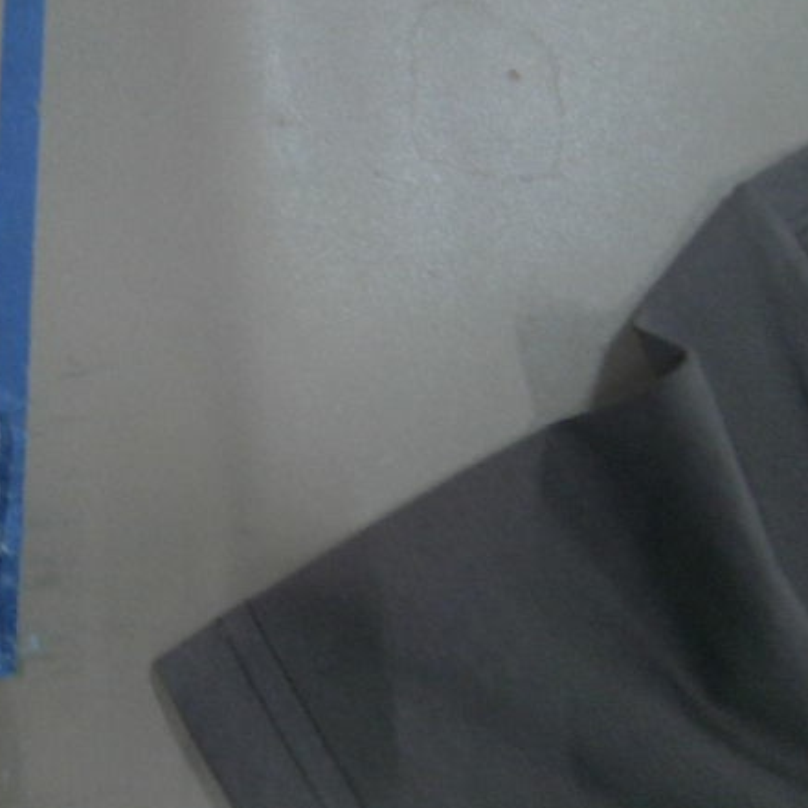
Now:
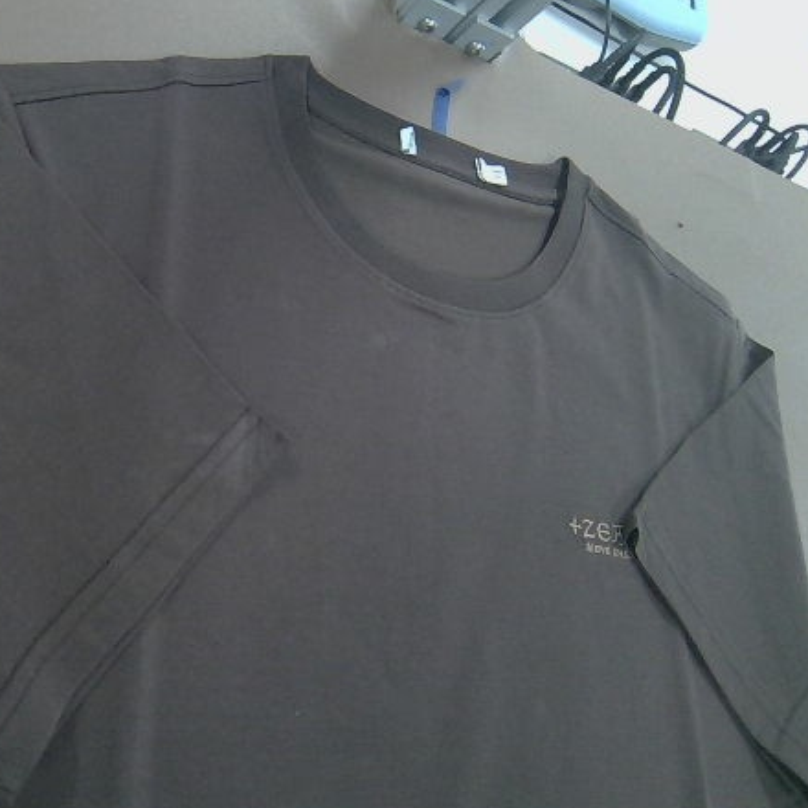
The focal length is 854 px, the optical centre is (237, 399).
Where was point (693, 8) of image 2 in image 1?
out of view
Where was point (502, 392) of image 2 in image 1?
out of view
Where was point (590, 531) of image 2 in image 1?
out of view
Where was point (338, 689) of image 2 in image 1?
out of view
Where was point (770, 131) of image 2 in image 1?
out of view
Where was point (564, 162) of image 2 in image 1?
out of view
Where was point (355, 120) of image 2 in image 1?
out of view
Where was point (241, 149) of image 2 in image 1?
out of view
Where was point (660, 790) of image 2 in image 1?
out of view
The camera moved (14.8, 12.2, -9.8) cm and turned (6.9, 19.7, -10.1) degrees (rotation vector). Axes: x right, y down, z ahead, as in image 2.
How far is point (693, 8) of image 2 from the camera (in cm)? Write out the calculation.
Match in image 1: out of view, so can't triangulate
Estimated depth ≈ 74.7 cm
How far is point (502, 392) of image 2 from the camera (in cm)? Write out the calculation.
Match in image 1: out of view, so can't triangulate
Estimated depth ≈ 42.0 cm
